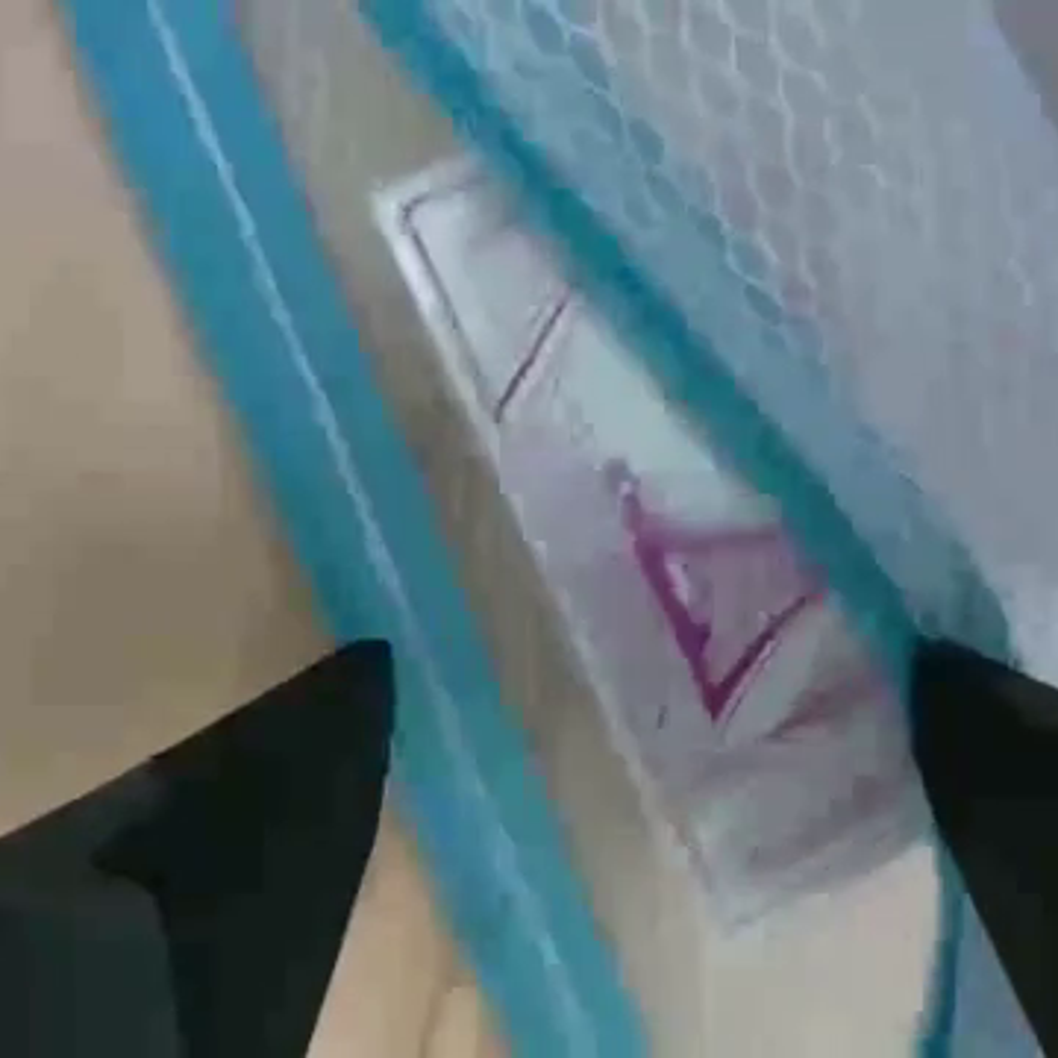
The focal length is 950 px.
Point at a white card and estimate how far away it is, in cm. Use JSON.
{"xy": [665, 636], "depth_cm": 12.2}
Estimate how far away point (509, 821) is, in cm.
12.1
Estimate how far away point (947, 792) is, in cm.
9.8
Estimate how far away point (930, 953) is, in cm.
13.7
